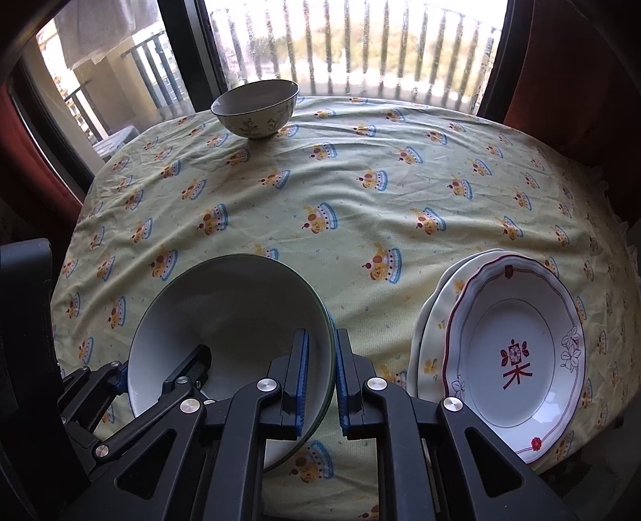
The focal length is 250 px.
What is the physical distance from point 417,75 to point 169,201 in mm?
2069

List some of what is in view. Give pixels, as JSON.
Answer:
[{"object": "small floral bowl", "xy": [256, 106]}]

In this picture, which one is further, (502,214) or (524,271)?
(502,214)

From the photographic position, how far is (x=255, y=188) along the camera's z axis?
26.6 cm

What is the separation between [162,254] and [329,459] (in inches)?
10.27

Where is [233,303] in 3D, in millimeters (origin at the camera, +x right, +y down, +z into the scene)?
(-51, 17, 142)

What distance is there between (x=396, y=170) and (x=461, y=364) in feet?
0.764

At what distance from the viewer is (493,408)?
138mm

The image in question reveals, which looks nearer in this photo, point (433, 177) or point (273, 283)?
point (273, 283)

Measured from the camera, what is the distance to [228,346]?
0.140 m

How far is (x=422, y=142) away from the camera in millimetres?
304

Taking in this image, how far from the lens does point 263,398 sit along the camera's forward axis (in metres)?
0.070

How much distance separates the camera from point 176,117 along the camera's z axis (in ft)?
5.756

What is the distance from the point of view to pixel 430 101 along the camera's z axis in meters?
1.540

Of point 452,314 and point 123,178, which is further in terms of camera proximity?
point 123,178

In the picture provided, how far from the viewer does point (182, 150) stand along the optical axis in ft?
1.057

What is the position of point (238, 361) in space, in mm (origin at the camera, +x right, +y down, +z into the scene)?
(-49, 53, 139)

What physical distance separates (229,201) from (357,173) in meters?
0.154
